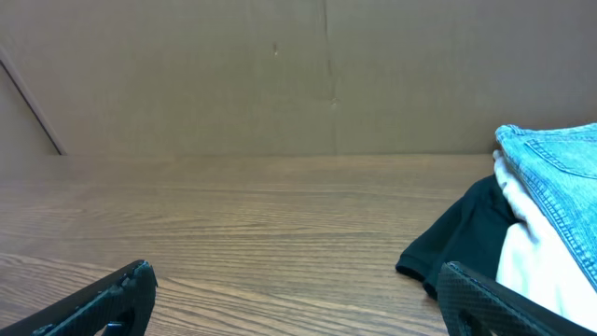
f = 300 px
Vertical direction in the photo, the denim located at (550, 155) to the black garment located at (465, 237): down.
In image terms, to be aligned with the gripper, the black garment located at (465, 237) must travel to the left.
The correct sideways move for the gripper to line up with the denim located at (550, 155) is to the right.
